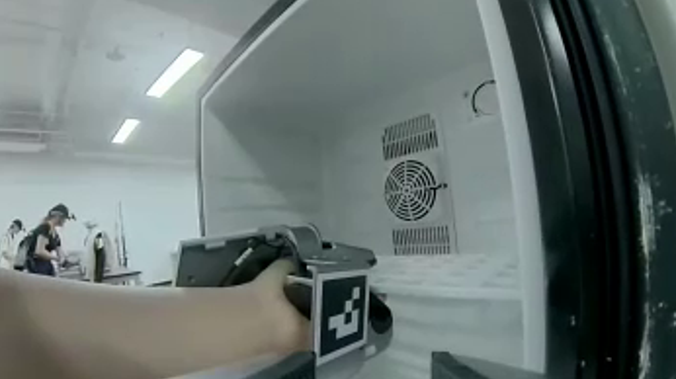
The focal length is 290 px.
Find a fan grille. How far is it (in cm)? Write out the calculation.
Position in the image: (413, 188)
Endpoints: (413, 161), (413, 221)
Span in the image = 221 − 161 = 60 px
Real span ≈ 7.9 cm
Depth = focal length × real span ÷ span in the image = 290 × 7.9 ÷ 60 = 38.2 cm
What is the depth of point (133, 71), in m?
2.606
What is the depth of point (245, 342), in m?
0.153
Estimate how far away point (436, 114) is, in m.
0.354
